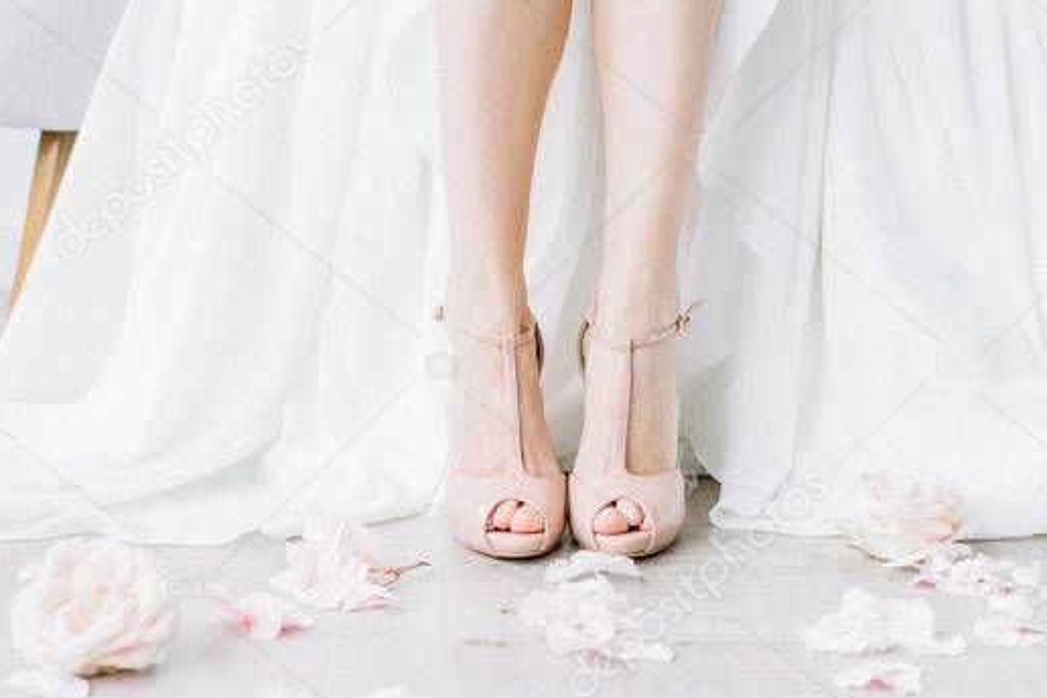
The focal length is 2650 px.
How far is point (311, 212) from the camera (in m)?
1.91
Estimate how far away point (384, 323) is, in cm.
192.1
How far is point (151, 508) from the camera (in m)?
1.81
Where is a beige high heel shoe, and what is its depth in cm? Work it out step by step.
Pixel: (510, 475)
Edges: (502, 335), (508, 556)
Span in the image = √((508 - 502)² + (556 - 335)²) = 221 px
Actual span ≈ 14.6 cm
Distance = focal length × actual span / span in the image = 2650 × 14.6 / 221 = 175.1 cm
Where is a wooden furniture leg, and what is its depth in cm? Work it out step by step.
Pixel: (43, 197)
Edges: (13, 303), (61, 132)
Span in the image = √((61 - 13)² + (303 - 132)²) = 178 px
Actual span ≈ 15.0 cm
Distance = focal length × actual span / span in the image = 2650 × 15.0 / 178 = 223.3 cm
